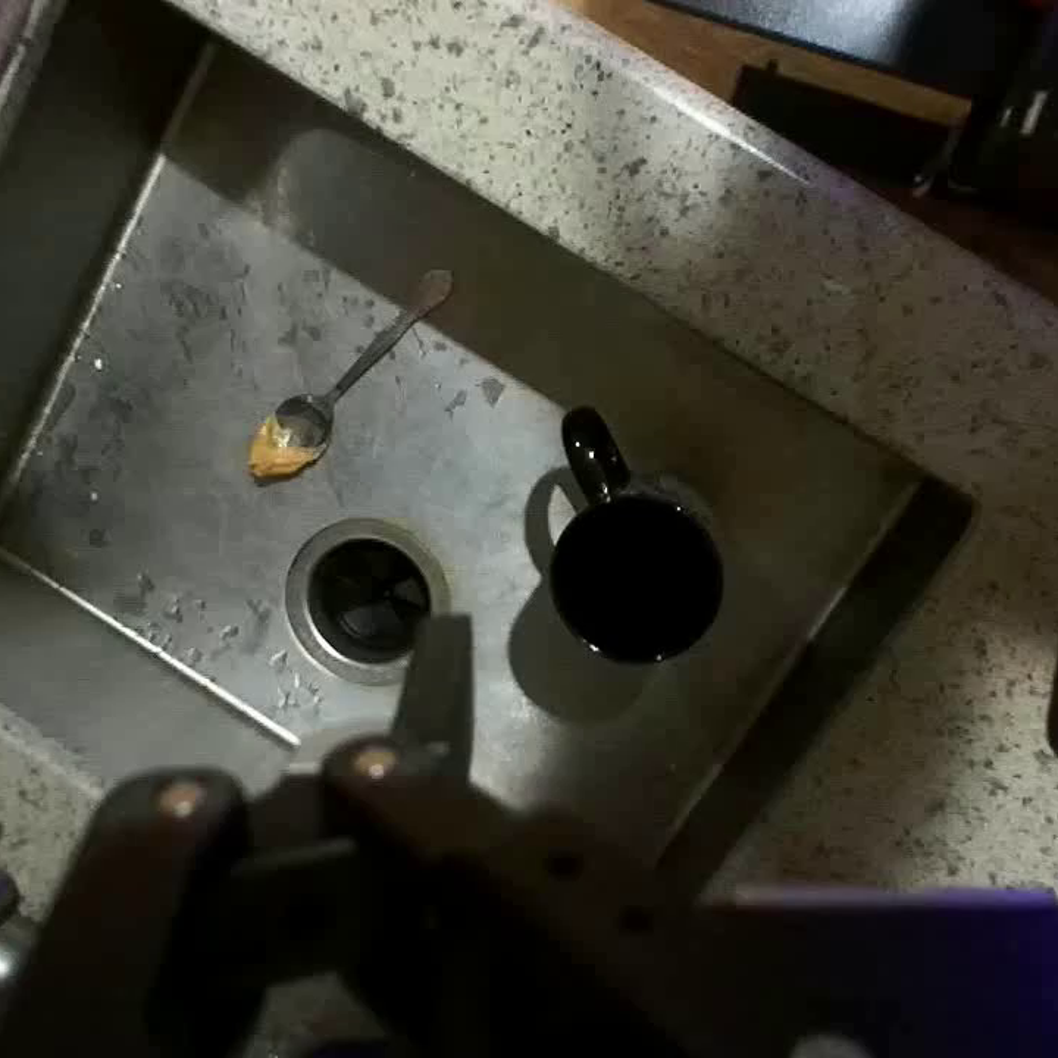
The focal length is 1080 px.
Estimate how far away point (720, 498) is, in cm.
68.0
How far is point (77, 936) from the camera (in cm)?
8.9
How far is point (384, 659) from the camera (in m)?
0.731
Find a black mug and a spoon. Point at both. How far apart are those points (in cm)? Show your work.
Black mug: pixel (638, 575), depth ≈ 53.8 cm
Spoon: pixel (341, 384), depth ≈ 70.3 cm
Offset in the image plane ≈ 21.6 cm
Depth offset = 70.3 − 53.8 = 16.5 cm
Distance = √(offset in the image plane² + depth offset²) = √(21.6² + 16.5²) = 27.2 cm
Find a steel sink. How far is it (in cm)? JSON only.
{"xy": [194, 354], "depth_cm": 71.9}
